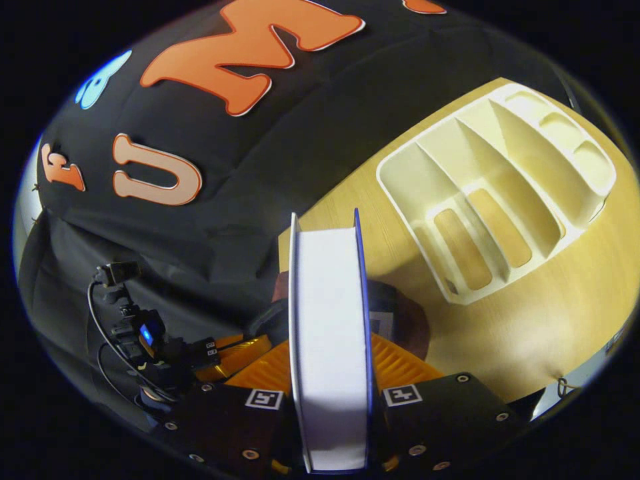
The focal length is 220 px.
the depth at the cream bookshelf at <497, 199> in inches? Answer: 11.1
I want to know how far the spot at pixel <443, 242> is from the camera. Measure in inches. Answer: 13.9
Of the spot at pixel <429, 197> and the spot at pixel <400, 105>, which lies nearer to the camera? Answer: spot at pixel <429, 197>
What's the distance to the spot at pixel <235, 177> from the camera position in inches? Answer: 20.1
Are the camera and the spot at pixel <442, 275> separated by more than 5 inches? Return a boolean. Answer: true
